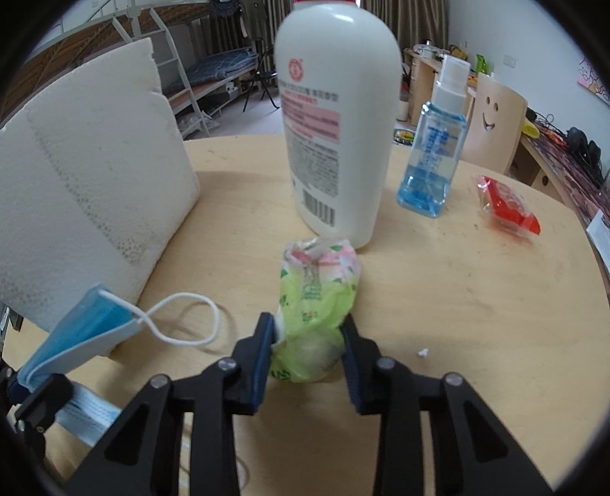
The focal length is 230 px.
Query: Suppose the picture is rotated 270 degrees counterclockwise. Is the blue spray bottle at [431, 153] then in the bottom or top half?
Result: bottom
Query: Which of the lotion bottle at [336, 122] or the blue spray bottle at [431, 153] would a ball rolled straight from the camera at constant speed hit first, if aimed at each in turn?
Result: the lotion bottle
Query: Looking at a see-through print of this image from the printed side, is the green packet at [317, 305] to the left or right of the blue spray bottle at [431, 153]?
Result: left
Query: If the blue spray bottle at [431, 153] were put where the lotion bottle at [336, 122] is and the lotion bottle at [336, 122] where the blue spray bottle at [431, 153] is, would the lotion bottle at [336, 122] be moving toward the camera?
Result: no
